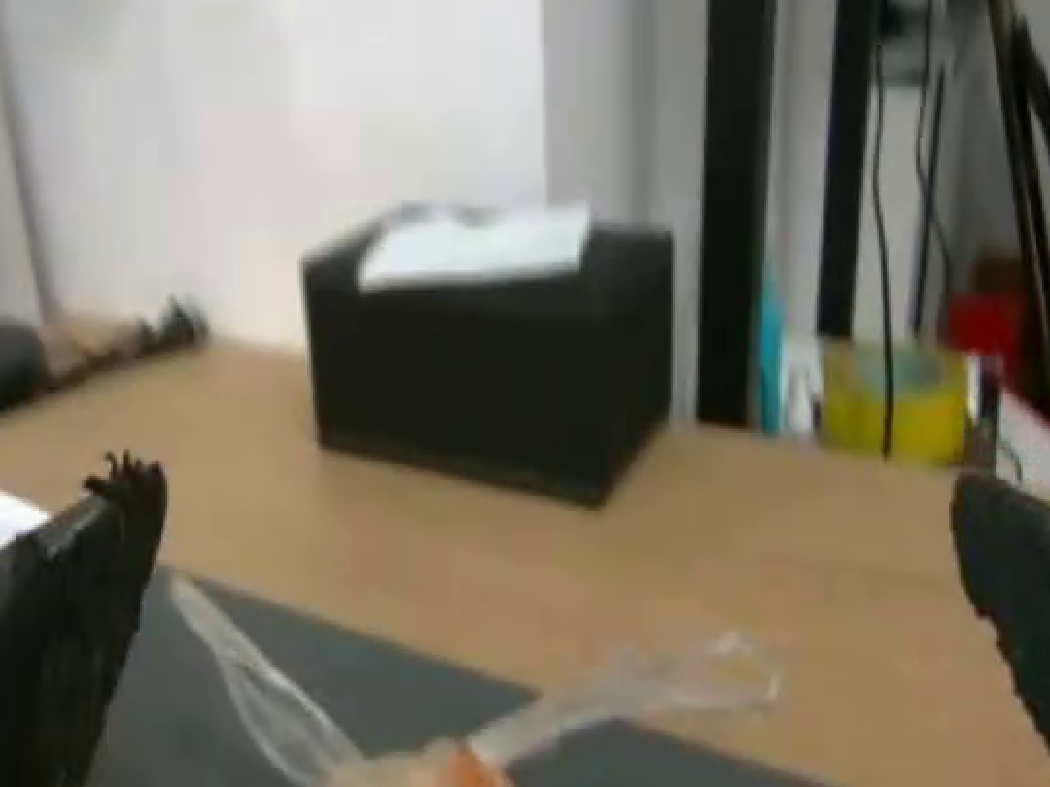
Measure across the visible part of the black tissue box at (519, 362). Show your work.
True span: about 22.0 cm
Edge pixels: (311, 357), (669, 367)
Apparent span = sqrt((669 - 311)^2 + (367 - 357)^2) = 358 px
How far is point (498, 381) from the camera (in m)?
0.53
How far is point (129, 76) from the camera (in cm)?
77.0
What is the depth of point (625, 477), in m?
0.55
